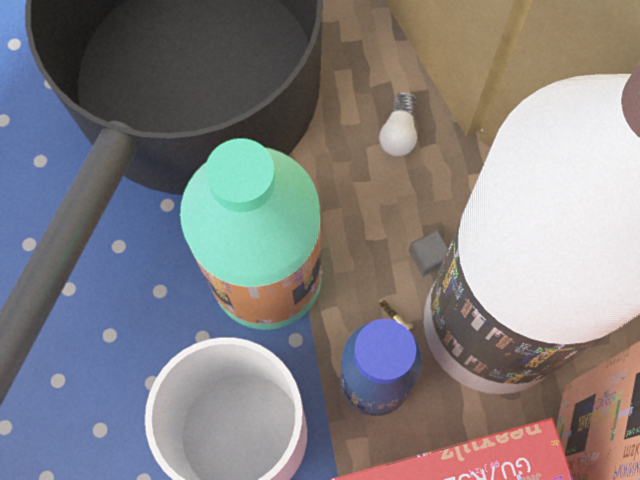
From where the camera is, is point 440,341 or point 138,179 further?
point 138,179

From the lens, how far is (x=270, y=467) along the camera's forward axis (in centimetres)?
51.6

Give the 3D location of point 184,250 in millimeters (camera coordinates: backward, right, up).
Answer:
(-561, -86, -7)

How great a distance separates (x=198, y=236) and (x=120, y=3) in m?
0.256

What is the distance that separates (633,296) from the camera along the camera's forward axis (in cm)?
30.7

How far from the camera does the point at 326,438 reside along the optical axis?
0.525 metres

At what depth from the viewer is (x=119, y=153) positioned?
1.568 feet

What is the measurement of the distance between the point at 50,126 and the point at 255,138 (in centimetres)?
16.1

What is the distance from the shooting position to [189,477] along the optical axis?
0.465 m

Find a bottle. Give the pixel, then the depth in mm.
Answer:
[255, 233], 412 mm

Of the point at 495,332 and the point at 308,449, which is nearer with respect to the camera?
the point at 495,332

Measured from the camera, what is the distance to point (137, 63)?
0.596 metres

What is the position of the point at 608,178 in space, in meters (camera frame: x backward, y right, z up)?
(-0.277, 0.090, 0.019)

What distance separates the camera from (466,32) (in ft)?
1.641

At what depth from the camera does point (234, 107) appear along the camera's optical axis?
58.5 cm

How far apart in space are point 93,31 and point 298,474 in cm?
32.3

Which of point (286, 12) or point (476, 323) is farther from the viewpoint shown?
point (286, 12)

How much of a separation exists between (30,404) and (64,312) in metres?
0.059
